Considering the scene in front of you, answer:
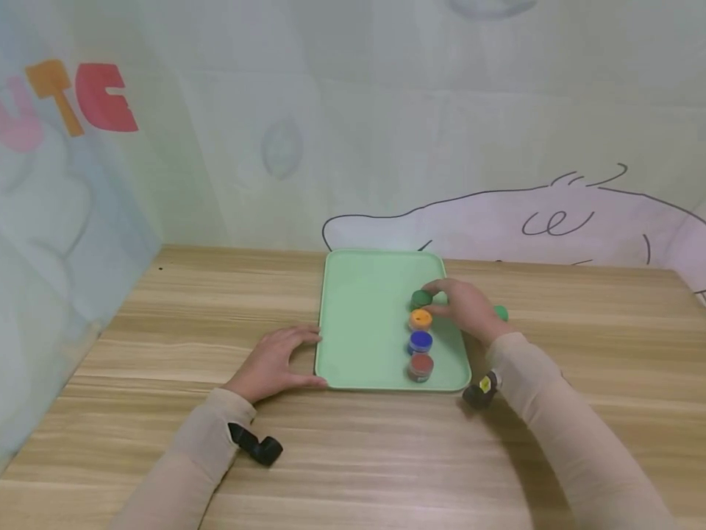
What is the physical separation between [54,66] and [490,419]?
0.732 metres

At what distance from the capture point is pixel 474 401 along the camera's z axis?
0.468 meters

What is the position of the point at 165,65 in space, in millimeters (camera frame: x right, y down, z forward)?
(-249, -294, 473)

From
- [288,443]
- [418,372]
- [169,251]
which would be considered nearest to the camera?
[288,443]

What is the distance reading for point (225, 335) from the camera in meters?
0.551

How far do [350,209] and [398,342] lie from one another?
10.38 inches

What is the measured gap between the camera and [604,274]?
2.202 ft

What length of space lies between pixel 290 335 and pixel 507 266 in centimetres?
44.4

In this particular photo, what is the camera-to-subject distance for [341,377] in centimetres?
49.0

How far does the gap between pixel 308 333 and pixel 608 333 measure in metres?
0.472

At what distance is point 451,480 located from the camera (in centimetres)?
41.8

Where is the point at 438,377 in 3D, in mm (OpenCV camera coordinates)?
(120, 175, 508)

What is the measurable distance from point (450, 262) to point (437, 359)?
25.6 centimetres

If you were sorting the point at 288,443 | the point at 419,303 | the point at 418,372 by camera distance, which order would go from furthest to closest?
1. the point at 419,303
2. the point at 418,372
3. the point at 288,443

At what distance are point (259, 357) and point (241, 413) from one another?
75 millimetres

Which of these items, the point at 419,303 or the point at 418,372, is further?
the point at 419,303

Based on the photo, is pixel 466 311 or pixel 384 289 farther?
pixel 384 289

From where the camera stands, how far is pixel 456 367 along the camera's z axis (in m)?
0.519

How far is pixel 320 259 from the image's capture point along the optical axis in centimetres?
68.4

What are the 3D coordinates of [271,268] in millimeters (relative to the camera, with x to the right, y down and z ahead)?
(-152, 6, 664)

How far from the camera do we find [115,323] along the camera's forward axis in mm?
553

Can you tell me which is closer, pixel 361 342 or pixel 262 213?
pixel 361 342

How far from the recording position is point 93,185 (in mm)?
495
